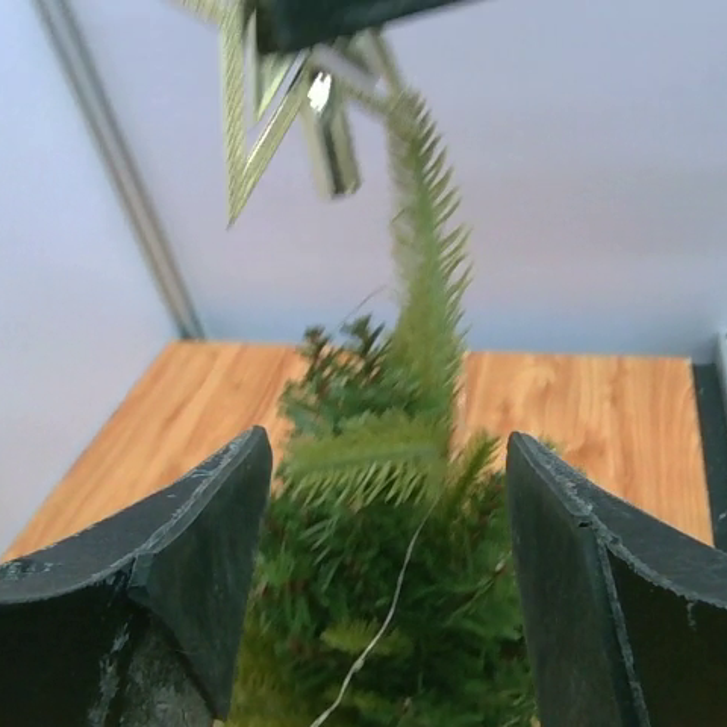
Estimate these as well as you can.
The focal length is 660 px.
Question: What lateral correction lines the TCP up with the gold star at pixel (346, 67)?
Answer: Left by 9 millimeters

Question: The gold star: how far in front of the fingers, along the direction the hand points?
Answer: 57 millimeters

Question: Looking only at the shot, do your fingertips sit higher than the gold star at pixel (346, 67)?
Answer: No

